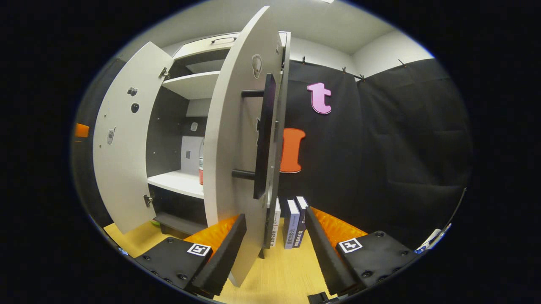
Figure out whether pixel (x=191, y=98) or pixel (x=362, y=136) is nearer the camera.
Pretty sure it's pixel (x=191, y=98).
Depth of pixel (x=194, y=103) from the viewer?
Approximately 659 millimetres.
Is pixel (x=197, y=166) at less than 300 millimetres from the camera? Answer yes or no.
no
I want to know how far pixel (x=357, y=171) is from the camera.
Roughly 875 millimetres.
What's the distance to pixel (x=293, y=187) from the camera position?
Roughly 876 millimetres.
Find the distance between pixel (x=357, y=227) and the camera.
It's roughly 759 millimetres from the lens.
